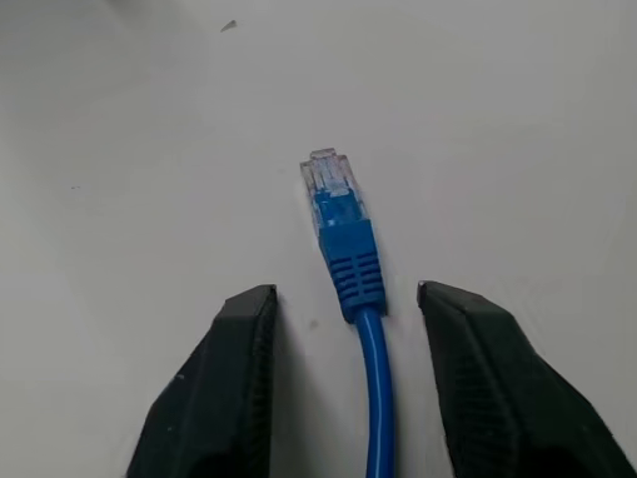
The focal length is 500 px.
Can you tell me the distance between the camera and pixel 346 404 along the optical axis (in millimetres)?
96

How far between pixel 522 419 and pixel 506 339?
0.01 m

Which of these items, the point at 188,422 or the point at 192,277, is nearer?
the point at 188,422

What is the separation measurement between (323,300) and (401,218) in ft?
0.10

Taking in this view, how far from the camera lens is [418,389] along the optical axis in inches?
3.86

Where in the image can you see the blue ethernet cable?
(374, 393)

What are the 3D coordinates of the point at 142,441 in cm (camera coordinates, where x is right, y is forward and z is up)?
(-2.2, 6.0, -2.5)

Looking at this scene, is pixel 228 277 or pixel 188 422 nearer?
pixel 188 422

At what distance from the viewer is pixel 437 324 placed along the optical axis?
0.09m

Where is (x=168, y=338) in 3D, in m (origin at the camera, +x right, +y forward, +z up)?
(-0.032, 0.103, -0.021)

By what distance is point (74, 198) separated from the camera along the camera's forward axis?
0.406 feet

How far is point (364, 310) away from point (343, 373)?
0.045ft

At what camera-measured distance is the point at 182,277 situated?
11.2cm

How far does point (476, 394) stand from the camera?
0.07 m

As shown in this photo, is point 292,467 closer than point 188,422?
No

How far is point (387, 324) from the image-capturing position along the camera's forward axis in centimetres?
10.6

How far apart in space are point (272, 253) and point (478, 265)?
0.05m

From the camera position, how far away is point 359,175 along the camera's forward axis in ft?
0.43
